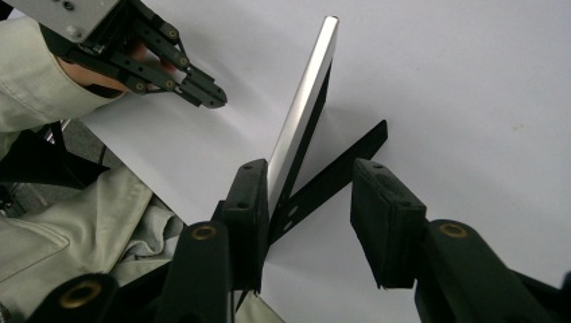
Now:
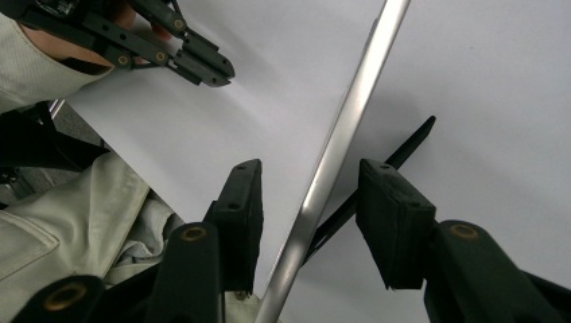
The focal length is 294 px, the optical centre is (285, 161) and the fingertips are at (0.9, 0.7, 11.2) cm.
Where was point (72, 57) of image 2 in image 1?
[94, 83]
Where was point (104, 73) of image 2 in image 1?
[117, 96]
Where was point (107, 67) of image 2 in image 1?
[120, 92]
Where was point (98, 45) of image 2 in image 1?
[122, 75]
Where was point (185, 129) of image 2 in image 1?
[185, 143]
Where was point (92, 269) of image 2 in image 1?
[99, 265]
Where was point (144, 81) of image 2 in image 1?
[150, 103]
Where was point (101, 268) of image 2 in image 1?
[107, 264]
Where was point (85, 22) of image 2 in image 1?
[112, 58]
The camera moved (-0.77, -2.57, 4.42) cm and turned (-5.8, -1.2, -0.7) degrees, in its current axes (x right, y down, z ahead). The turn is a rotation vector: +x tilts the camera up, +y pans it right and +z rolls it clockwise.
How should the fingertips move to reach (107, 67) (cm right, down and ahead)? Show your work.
Same point in image 1: (120, 92)
Lens distortion: small, but there's too little parallax to triangulate reliably
Depth ≈ 28.2 cm
Right of the camera ≈ -17.3 cm
Down from the camera ≈ -9.1 cm
From the fingertips = (right, down, depth) − fingertips = (-17.3, -9.1, 28.2) − (0.9, 0.7, 11.2) = (-18.2, -9.8, 17.0) cm
If I closed now, would that point be between the fingertips? no
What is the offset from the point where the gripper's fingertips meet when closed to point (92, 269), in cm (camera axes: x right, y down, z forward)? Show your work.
Same point in image 1: (99, 265)
Lens distortion: small
Corrected for the turn = (99, 265) rotated by (5.8, 1.2, 0.7) degrees = (112, 229)
Shift in y = 229 − 269 = -40 px
Pixels from centre = 229 − 161 = 68 px
Depth = (focal length × move down − pixels from centre × move ahead) ÷ shift = (294 × (-2.57) − 68 × 4.42) ÷ (-40) = (-755.58 − 300.56) ÷ (-40) = -1056.14 ÷ (-40) = 26.4 cm
Right of the camera ≈ -17.5 cm
Down from the camera ≈ 9.9 cm
From the fingertips = (right, down, depth) − fingertips = (-17.5, 9.9, 26.4) − (0.9, 0.7, 11.2) = (-18.4, 9.2, 15.2) cm
If I closed now, would that point be between the fingertips? no
